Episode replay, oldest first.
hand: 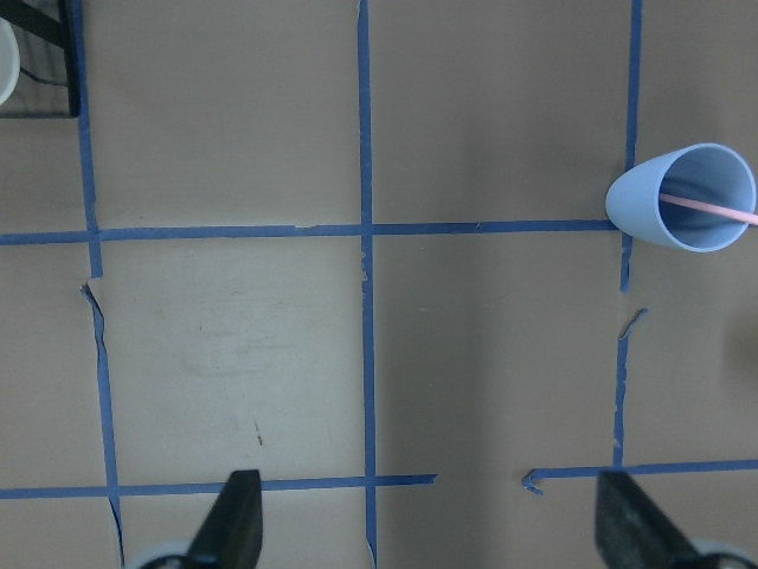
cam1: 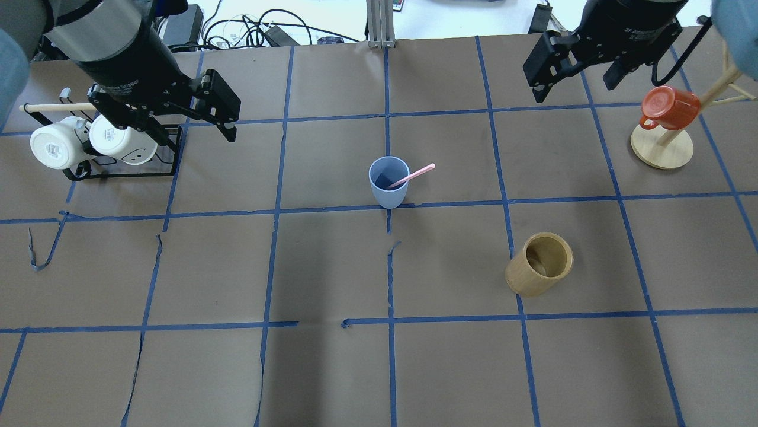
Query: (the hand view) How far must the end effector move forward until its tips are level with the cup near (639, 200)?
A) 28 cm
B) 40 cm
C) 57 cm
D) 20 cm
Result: A
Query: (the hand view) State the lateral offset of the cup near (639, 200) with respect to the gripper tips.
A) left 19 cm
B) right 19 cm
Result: B
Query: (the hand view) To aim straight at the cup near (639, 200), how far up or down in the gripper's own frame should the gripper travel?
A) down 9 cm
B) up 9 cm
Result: B
